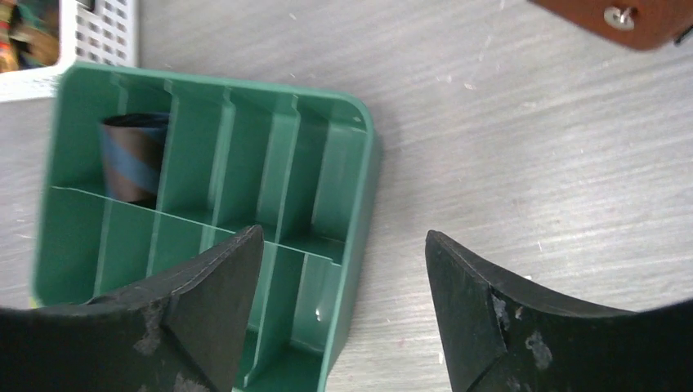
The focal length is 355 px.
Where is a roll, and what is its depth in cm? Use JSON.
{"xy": [134, 159], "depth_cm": 30.0}
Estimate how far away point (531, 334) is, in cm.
6.4
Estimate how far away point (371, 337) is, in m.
0.324
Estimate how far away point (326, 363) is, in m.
0.243
